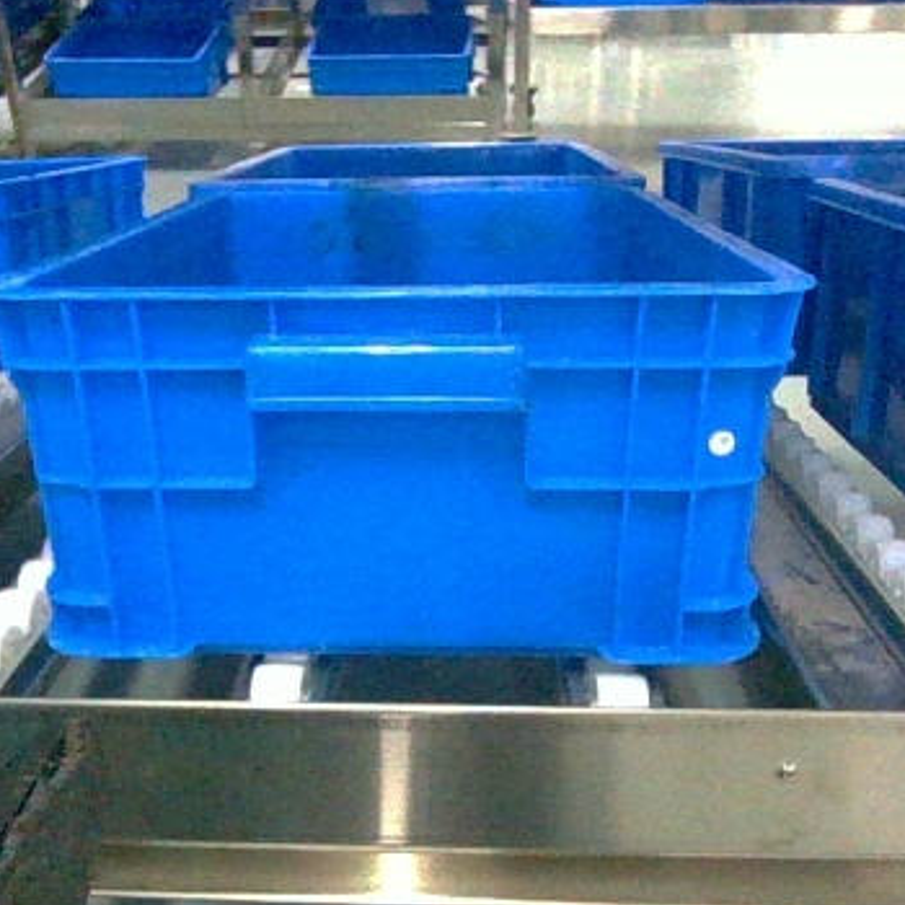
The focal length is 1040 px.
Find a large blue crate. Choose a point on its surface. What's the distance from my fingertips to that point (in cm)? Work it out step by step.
Where the fingertips would meet: pixel (502, 777), depth ≈ 10.1 cm
Large blue crate: pixel (352, 417), depth ≈ 40.0 cm
Forward = object depth - fingertip depth = 40.0 - 10.1 = 29.9 cm
Right of the fingertips ≈ -3.1 cm
Down from the fingertips ≈ -7.2 cm
Total distance = √(forward² + right² + down²) = √(29.9² + (-3.1)² + (-7.2)²) = 30.9 cm
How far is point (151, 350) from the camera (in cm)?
39.2
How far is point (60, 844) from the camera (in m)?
0.085
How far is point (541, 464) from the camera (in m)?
0.406
